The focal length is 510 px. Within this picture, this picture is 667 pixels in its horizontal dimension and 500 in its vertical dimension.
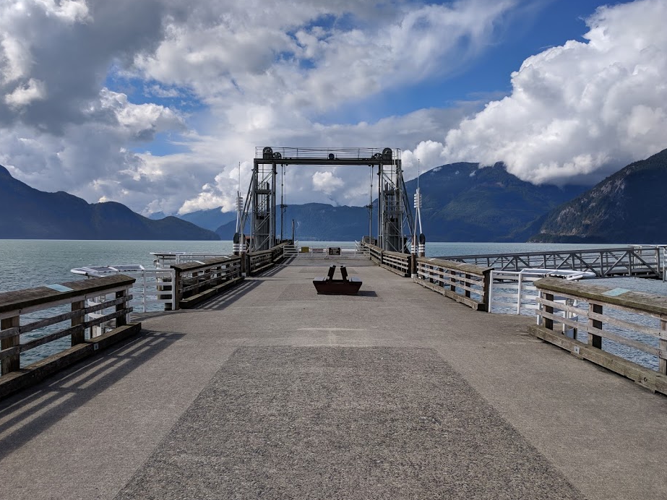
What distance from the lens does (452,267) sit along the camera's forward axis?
16868mm

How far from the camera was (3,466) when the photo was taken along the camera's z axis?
414 centimetres

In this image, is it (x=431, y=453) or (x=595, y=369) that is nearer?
(x=431, y=453)

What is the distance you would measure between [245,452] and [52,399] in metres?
2.97

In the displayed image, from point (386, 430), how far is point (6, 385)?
451cm

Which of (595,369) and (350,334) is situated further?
(350,334)

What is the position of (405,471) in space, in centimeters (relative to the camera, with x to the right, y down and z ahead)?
(57, 177, 402)

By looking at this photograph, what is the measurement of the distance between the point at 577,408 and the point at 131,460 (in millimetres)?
4690

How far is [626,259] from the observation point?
80320 mm

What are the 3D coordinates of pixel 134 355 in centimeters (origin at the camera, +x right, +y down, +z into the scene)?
(-329, 174, 829)

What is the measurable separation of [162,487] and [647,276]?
52.4 meters

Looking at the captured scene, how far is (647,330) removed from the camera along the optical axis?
6.68 m

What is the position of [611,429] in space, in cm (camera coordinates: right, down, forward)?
(277, 179, 508)

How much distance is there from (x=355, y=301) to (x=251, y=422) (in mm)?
10652

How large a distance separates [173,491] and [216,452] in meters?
0.70

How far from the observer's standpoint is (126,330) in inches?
375

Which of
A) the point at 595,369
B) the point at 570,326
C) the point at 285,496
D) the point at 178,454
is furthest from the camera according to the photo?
the point at 570,326

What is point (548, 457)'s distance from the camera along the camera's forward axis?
4361mm

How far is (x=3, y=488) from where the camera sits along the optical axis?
375 cm

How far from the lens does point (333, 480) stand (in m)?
3.86

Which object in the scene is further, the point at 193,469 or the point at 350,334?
the point at 350,334

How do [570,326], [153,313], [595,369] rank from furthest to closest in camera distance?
[153,313] → [570,326] → [595,369]

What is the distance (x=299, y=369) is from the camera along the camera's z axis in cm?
722
